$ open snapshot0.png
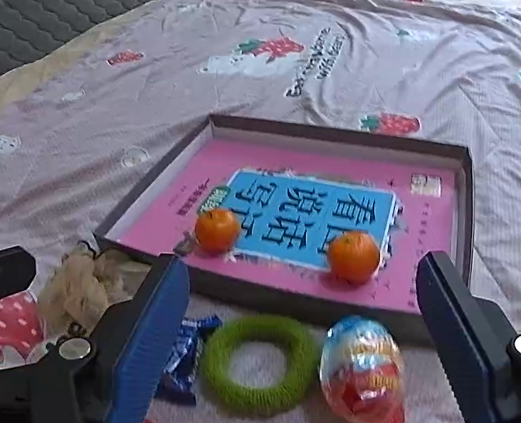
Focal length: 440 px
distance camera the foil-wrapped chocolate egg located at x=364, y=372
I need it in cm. 22.6
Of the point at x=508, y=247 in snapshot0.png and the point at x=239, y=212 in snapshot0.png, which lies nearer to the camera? point at x=508, y=247 in snapshot0.png
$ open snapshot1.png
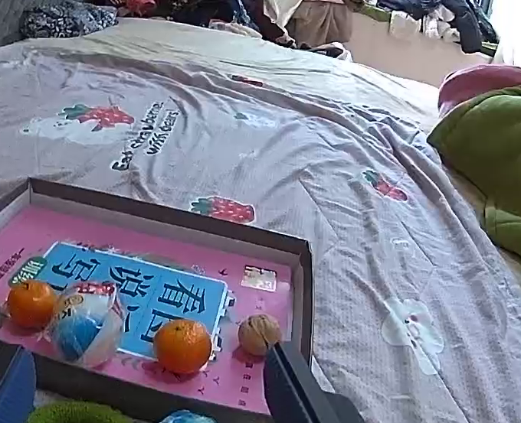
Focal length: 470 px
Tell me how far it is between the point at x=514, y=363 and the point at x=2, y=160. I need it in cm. 62.0
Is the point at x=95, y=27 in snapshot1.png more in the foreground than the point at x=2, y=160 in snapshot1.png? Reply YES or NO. NO
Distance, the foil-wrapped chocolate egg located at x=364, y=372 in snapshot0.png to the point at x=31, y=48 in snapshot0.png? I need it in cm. 93.0
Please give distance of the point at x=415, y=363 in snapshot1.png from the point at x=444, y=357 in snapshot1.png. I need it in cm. 4.6
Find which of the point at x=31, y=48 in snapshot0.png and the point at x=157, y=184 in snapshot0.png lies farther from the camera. point at x=31, y=48 in snapshot0.png
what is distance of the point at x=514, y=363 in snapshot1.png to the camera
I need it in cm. 39.5
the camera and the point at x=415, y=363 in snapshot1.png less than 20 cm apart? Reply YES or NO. NO
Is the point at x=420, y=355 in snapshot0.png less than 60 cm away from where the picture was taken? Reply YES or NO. YES
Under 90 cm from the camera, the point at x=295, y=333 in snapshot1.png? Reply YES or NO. YES
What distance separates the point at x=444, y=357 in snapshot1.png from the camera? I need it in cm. 39.1
